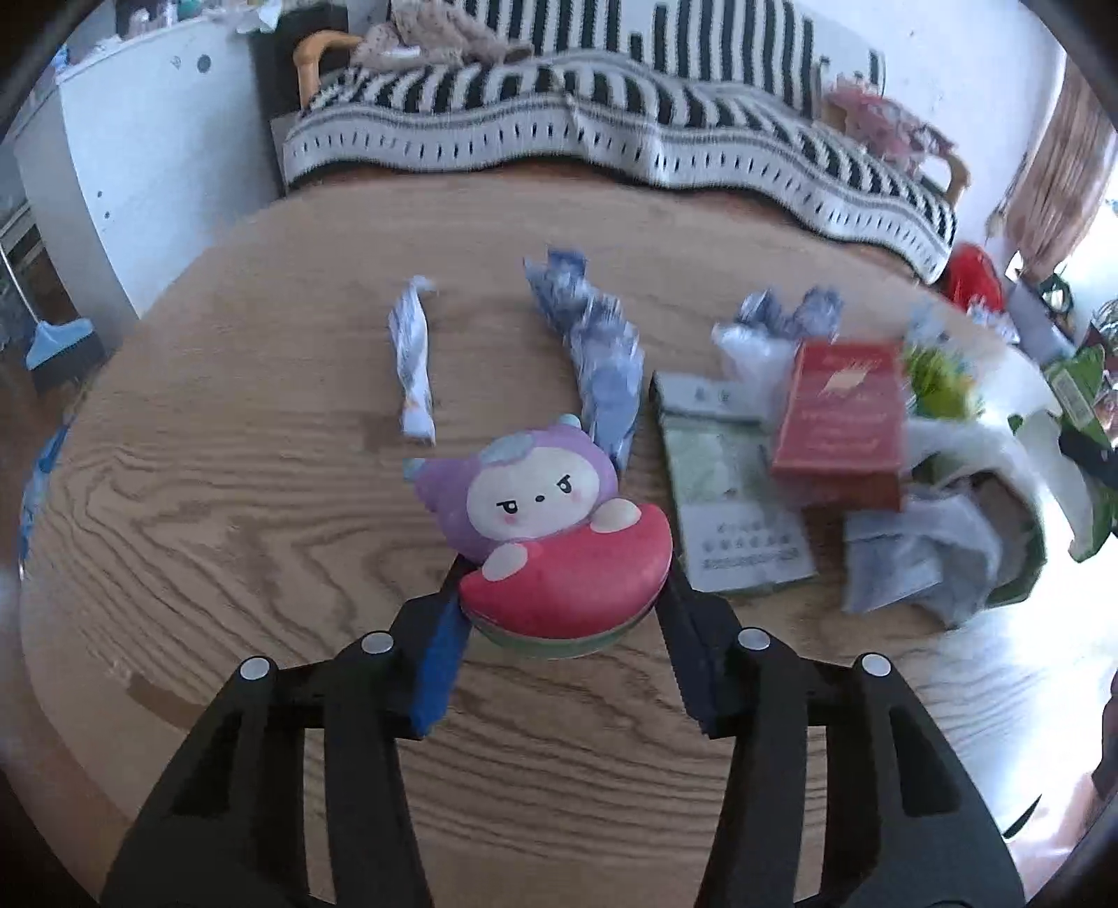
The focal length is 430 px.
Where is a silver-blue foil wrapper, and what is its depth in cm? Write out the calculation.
Pixel: (603, 345)
Edge pixels: (574, 364), (638, 340)
Apparent size = √((638 - 574)² + (364 - 340)²) = 68 px
Physical size ≈ 3.3 cm
Depth = focal length × physical size / apparent size = 430 × 3.3 / 68 = 20.9 cm
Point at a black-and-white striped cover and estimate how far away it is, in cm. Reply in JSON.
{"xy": [599, 108], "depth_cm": 61.4}
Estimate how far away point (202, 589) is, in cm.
13.5
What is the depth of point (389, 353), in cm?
21.5
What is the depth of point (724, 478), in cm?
17.4
